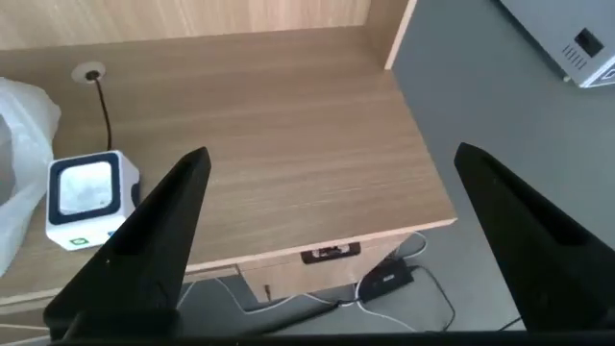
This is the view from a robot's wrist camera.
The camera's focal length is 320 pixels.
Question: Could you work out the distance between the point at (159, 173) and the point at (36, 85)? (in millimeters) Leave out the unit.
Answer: 276

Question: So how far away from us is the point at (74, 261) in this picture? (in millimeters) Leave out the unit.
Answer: 420

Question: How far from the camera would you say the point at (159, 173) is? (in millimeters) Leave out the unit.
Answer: 474

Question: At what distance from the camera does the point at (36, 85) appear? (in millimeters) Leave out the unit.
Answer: 521

